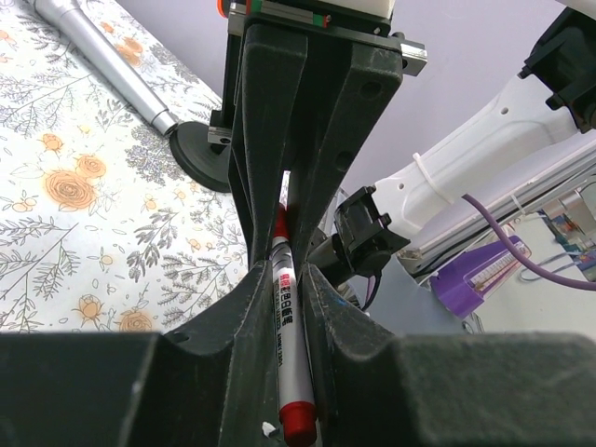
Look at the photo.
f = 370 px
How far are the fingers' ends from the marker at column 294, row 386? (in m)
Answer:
0.055 m
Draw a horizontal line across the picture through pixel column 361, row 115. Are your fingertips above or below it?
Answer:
below
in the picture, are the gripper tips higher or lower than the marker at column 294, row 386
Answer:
higher
